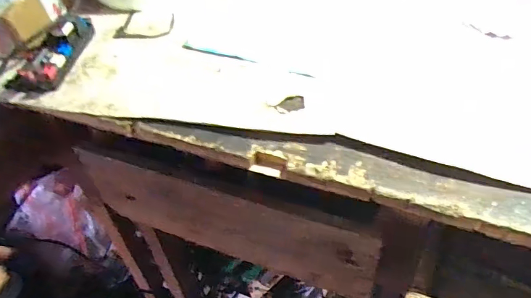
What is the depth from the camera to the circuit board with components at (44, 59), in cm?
53.8
